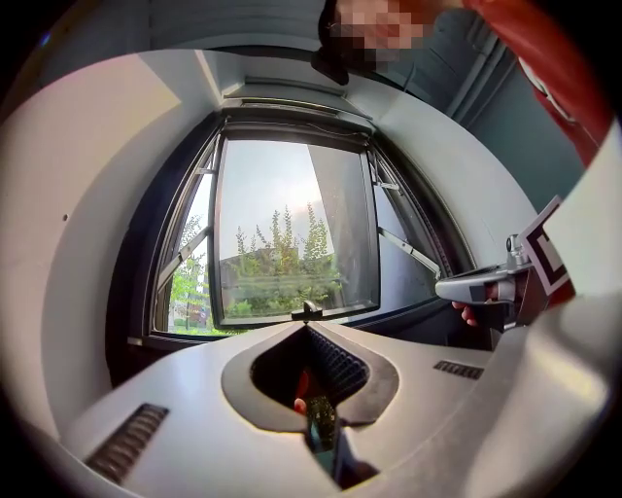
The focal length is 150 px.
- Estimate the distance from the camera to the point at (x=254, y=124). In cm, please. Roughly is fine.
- 47 cm.
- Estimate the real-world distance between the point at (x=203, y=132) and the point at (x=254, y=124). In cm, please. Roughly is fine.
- 23 cm.
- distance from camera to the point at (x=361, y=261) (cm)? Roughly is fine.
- 65 cm.
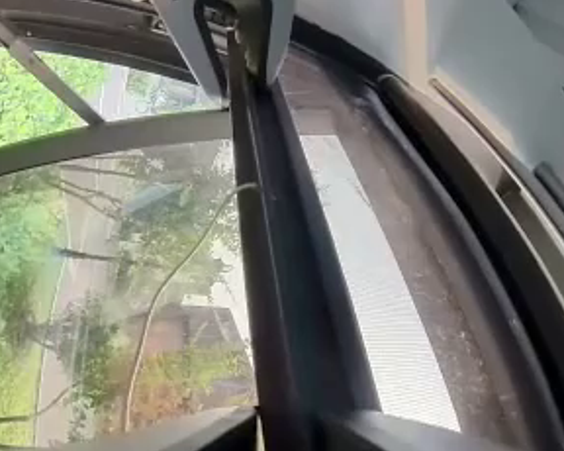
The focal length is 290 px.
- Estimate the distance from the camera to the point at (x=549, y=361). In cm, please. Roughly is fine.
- 18 cm.
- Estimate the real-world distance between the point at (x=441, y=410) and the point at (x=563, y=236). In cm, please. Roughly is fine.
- 27 cm.
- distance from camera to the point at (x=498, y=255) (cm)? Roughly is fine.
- 25 cm.
